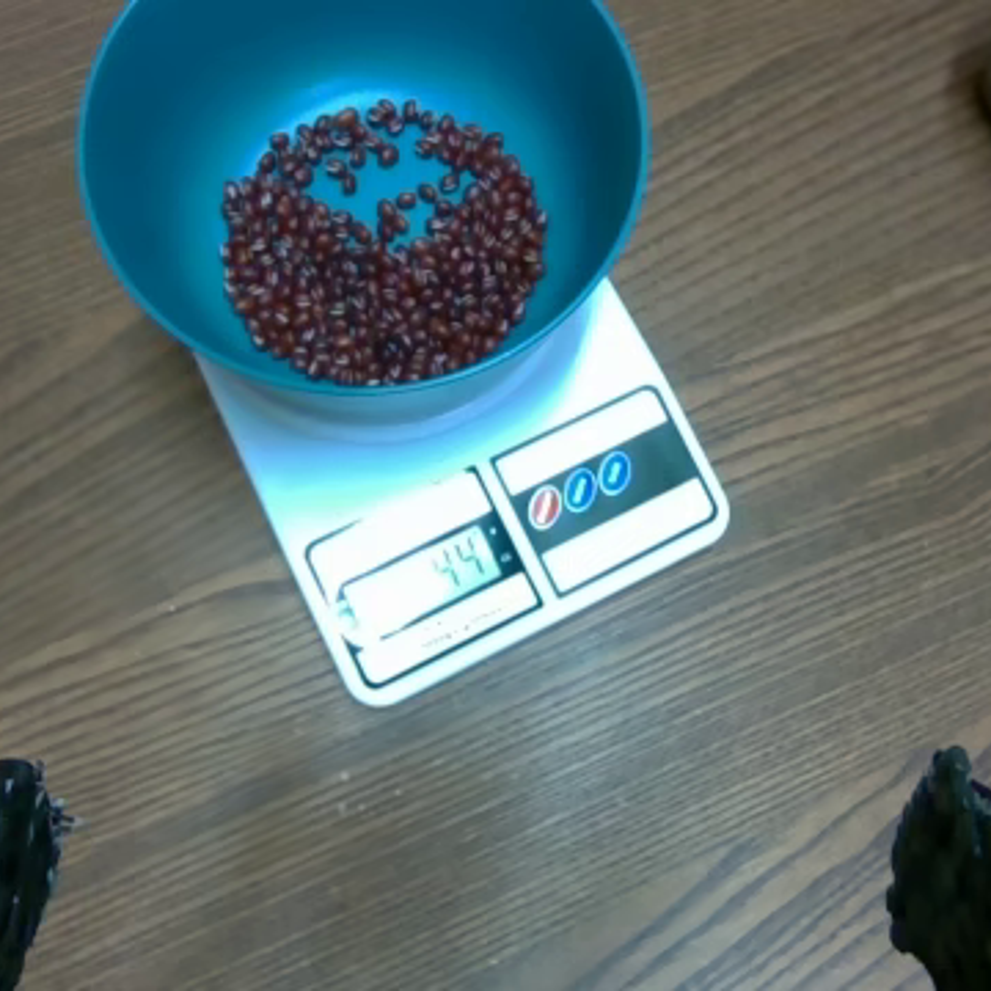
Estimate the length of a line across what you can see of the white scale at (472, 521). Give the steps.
True size ≈ 15.1 cm
Opposite edges: (278, 541), (657, 369)
Size in the image = √((657 − 278)² + (541 − 369)²) = 416 px
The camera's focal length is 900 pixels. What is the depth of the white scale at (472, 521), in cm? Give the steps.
Depth = focal length × true size / size in the image = 900 × 15.1 / 416 = 32.7 cm
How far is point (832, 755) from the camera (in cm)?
32.4
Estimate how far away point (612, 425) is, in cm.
32.8
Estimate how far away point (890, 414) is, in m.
0.357
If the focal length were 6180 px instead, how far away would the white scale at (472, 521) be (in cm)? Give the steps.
Depth = focal length × true size / size in the image = 6180 × 15.1 / 416 = 224.3 cm
